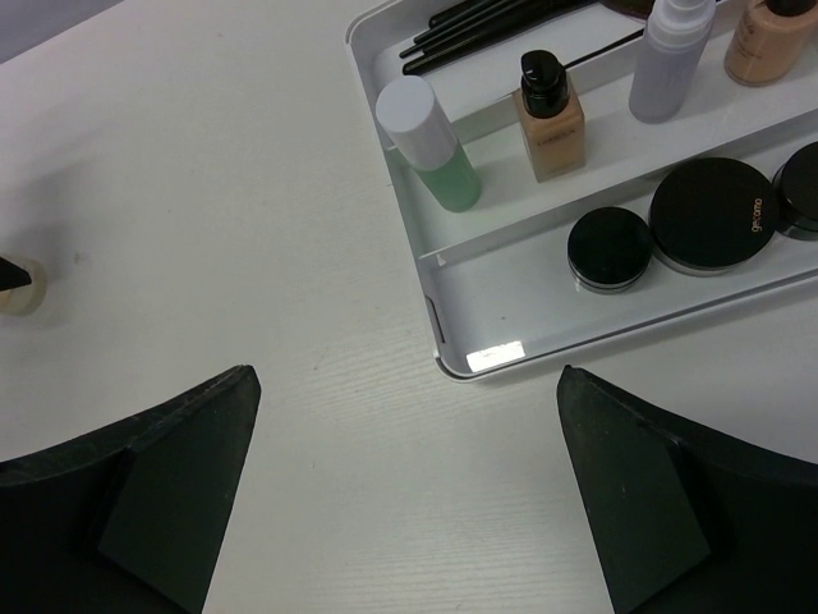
**Can you estimate how wide the tan bottle at <550, 109> actually is, in inches? Just the number.**
1.2

**What's the actual width across the green bottle at <410, 114>, in inches? Just the number.**
1.1

**Distance from camera: which is greater, the green bottle at <410, 114> or the white tray?**
white tray

